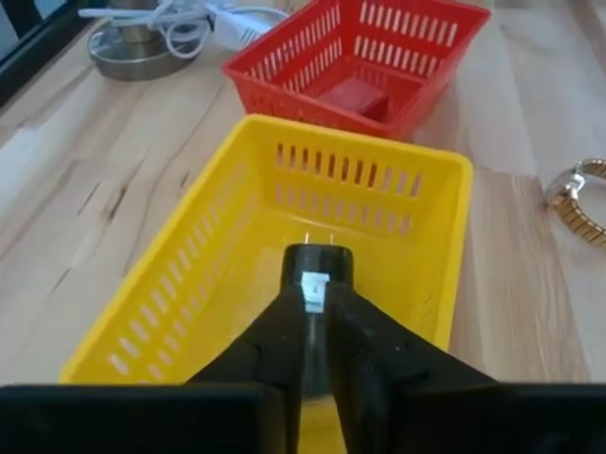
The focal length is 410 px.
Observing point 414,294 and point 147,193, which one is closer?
point 414,294

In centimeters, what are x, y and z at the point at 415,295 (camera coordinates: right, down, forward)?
(5.2, 3.2, 19.3)

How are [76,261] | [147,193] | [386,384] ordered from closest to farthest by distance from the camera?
[386,384], [76,261], [147,193]

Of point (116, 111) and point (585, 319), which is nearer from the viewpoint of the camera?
point (585, 319)

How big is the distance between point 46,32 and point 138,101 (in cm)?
14.6

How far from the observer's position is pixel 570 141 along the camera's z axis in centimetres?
28.1

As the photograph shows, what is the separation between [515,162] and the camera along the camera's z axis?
26.9 cm

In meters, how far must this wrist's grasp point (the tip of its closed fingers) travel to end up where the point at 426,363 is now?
0.048

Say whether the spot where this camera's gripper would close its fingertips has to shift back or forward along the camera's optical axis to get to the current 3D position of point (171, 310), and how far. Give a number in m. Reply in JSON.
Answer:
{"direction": "forward", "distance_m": 0.063}

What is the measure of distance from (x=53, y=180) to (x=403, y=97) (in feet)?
0.840

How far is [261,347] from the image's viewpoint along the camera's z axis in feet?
0.224

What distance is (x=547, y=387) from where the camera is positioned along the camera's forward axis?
0.118ft

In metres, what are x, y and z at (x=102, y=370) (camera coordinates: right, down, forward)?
(-0.070, 0.050, 0.138)

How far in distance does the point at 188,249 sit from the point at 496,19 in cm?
37.3

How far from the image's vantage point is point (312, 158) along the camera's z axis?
209 mm

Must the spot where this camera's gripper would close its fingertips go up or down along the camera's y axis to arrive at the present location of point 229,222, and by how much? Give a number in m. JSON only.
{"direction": "up", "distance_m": 0.022}

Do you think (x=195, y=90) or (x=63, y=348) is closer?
(x=63, y=348)

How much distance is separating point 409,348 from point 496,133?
260 millimetres

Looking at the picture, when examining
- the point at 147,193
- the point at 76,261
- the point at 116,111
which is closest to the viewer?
the point at 76,261

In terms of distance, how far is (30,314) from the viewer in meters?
0.201

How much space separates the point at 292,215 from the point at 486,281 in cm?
10.8

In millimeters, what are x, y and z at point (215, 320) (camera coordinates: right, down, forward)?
(-43, 46, 197)

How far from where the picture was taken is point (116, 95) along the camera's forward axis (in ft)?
1.070

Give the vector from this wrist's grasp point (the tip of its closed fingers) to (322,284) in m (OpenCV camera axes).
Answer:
(0.004, 0.004, 0.063)

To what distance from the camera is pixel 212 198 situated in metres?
0.190

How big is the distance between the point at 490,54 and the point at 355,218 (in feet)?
0.750

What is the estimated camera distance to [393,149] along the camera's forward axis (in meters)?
0.193
